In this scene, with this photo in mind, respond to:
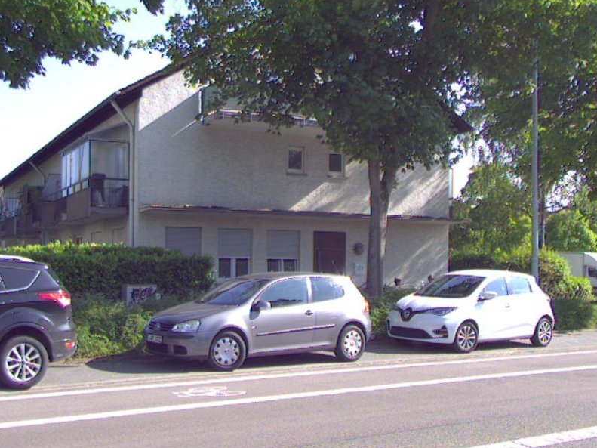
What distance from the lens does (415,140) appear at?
17.0 meters

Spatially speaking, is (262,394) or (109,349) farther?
(109,349)

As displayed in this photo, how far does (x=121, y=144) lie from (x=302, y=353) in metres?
13.0

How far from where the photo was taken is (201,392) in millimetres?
8795

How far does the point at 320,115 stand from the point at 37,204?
57.9ft

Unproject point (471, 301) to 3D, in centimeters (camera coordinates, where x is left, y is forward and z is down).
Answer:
(-336, 1526, 149)

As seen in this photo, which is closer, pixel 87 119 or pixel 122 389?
pixel 122 389

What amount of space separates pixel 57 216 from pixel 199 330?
17.4m

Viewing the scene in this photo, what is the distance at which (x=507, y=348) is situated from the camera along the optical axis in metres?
15.0

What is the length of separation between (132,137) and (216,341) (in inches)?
512

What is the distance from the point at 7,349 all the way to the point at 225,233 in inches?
582

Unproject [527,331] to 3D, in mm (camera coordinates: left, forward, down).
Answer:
(-4817, 16563, 2212)

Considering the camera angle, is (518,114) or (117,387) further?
(518,114)

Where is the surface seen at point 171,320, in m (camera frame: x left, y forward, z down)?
(1.97, 11.34, 1.44)

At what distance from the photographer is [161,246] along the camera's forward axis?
19542 millimetres

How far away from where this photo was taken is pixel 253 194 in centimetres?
2468

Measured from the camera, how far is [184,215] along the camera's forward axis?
2339cm

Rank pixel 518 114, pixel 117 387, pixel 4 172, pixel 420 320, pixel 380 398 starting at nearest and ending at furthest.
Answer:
1. pixel 380 398
2. pixel 117 387
3. pixel 420 320
4. pixel 518 114
5. pixel 4 172

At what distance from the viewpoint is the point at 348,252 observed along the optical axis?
86.9ft

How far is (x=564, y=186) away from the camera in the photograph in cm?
3054

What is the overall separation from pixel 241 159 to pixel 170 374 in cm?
1448

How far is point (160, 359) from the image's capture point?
11951 mm

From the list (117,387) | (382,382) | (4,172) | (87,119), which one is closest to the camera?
(117,387)
